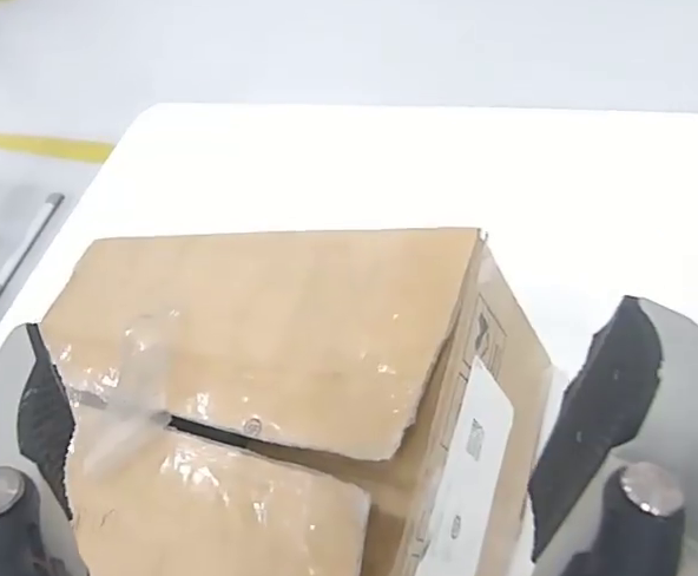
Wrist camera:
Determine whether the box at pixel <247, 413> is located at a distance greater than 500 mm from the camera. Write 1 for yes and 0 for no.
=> 0
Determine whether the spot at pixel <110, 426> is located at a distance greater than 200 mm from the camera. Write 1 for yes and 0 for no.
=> 1
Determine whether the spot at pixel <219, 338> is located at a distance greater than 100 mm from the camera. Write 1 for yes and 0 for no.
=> 1
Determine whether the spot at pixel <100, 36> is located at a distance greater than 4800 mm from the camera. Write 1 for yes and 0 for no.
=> 0
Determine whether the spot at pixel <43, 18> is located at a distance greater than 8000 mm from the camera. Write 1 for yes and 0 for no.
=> 0
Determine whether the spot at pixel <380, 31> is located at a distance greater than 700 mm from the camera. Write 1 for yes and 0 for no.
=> 1
